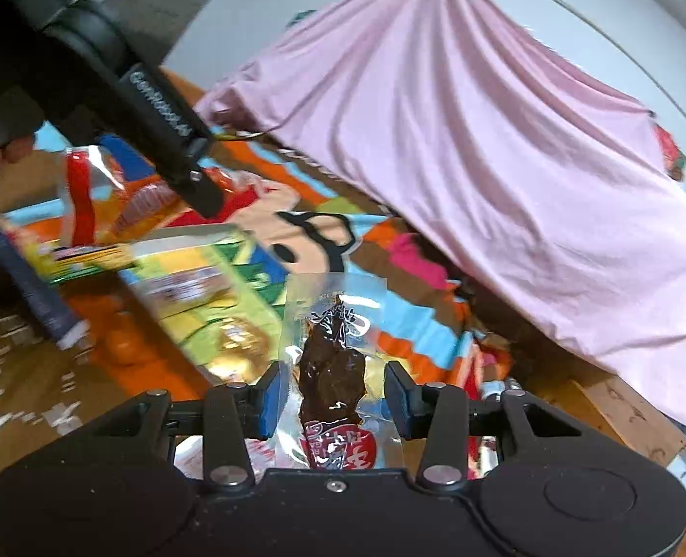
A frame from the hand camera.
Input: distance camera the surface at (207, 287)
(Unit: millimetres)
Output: around 392 millimetres
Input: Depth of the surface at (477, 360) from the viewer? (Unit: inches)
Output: around 24.8 inches
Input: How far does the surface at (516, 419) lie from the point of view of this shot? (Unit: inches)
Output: around 2.9 inches
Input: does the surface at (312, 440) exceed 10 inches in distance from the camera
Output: no
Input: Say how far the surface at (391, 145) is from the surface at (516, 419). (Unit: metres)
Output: around 0.839 metres
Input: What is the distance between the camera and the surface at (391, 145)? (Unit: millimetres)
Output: around 831 millimetres
